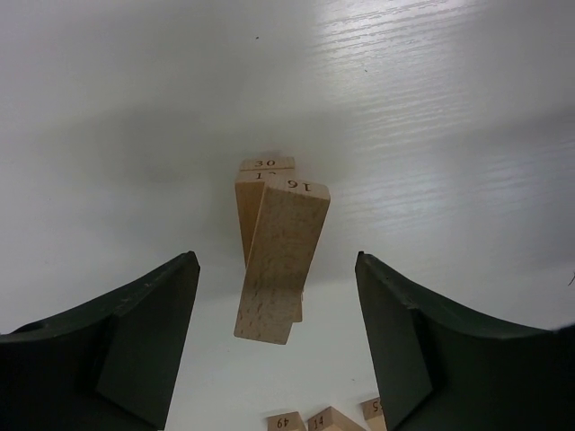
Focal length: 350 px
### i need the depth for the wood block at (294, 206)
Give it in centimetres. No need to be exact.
I'd estimate 13 centimetres.

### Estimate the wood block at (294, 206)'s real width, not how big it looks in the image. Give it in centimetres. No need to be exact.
I'd estimate 2 centimetres.

